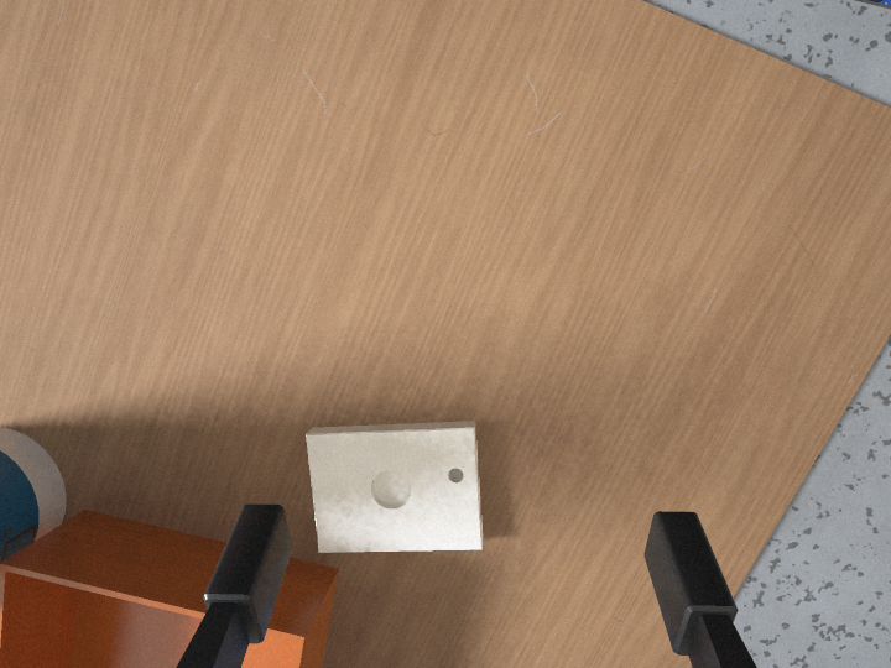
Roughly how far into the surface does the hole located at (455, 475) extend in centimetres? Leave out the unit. 0.5
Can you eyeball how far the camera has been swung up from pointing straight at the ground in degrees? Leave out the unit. 10
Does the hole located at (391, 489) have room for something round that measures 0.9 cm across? yes
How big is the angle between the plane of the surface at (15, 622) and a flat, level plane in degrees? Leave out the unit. 90
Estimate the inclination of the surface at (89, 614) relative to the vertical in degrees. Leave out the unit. 90
